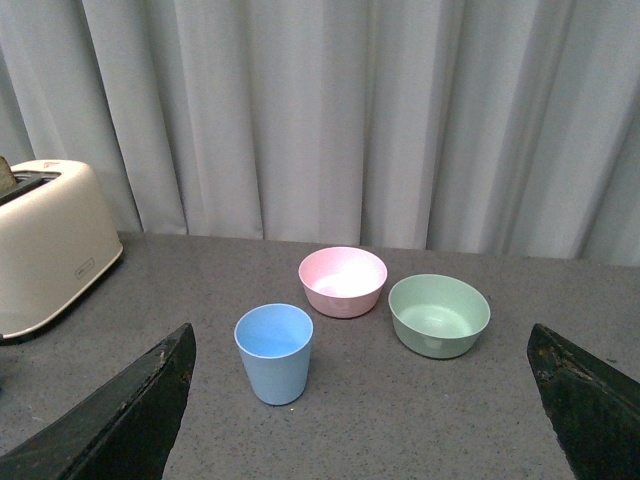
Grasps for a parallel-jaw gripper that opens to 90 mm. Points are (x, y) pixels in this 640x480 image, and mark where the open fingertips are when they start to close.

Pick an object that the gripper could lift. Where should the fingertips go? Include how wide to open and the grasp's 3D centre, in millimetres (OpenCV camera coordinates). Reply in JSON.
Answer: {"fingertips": [[460, 364], [463, 331]], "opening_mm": 55, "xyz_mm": [160, 116, 450]}

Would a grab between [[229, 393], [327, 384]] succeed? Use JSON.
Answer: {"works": false, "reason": "slips"}

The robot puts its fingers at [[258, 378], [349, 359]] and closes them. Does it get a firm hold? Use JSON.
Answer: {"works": false, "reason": "finger_hits_object"}

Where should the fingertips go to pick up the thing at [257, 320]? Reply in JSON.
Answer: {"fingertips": [[230, 355], [319, 344]]}

